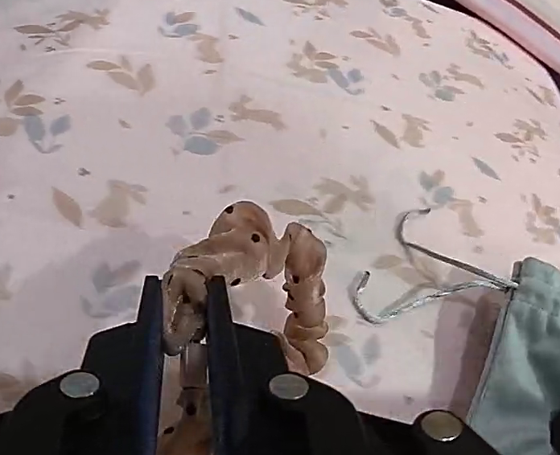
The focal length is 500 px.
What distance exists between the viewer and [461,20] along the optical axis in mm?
354

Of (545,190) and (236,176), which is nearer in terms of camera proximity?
(236,176)

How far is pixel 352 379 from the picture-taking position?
0.611ft

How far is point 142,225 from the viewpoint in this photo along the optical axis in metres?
0.192

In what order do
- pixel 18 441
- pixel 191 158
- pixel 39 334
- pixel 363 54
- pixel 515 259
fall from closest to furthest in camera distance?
pixel 18 441
pixel 39 334
pixel 191 158
pixel 515 259
pixel 363 54

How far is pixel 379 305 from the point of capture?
206 millimetres

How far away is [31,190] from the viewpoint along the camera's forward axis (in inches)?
7.18

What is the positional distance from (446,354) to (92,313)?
146 millimetres

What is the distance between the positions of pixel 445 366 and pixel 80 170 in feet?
0.580

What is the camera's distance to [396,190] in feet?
0.785

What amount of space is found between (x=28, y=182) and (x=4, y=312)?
0.057 metres

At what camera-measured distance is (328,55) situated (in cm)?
27.5

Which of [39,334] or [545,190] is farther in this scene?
[545,190]

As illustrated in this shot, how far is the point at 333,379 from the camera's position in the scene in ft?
0.605

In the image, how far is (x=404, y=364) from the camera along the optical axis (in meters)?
0.196

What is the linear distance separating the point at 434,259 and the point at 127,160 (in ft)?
0.482

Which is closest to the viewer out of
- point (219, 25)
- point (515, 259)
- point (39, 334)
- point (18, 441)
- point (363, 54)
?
point (18, 441)

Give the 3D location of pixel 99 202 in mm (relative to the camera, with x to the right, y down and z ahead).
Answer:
(-73, -10, 191)

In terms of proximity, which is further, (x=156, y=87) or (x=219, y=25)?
(x=219, y=25)

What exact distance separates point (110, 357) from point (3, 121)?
0.155m

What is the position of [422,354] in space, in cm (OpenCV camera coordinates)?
(6.2, 5.4, 20.0)

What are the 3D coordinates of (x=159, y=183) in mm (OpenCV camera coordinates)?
(-50, -18, 204)

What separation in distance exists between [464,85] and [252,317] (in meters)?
0.218
